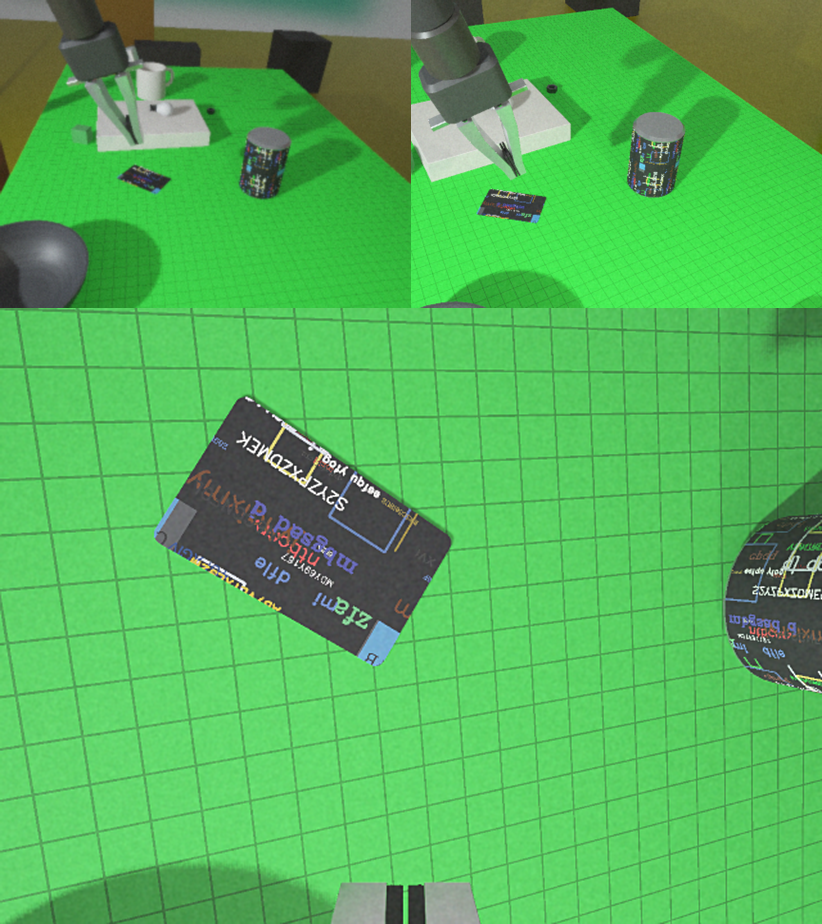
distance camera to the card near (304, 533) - 20.0 cm
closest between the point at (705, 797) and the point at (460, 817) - the point at (460, 817)
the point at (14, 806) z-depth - 18.2 cm
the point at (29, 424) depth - 17.3 cm
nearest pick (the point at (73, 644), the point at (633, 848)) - the point at (73, 644)
